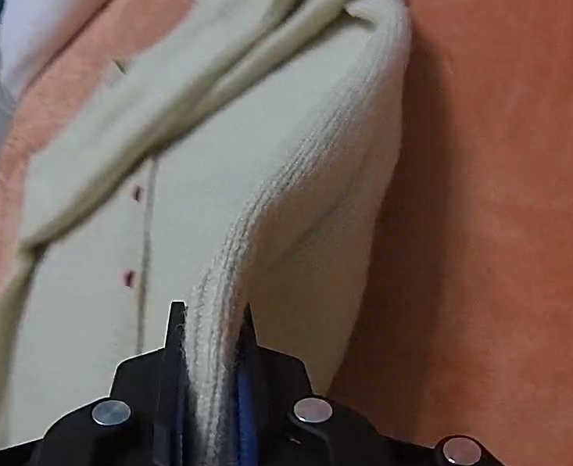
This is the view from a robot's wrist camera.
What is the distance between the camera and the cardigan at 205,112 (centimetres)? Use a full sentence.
The z-distance from the camera to the cardigan at 205,112 is 35.0 cm.

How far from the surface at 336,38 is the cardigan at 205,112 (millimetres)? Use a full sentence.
The Euclidean distance from the cardigan at 205,112 to the surface at 336,38 measures 117 mm.

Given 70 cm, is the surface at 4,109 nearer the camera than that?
Nope.

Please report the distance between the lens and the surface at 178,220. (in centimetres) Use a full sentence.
The range from the camera to the surface at 178,220 is 32.2 cm.

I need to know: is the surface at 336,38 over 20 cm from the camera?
Yep.

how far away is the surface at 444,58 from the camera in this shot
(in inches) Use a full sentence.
The surface at 444,58 is at a depth of 9.6 in.

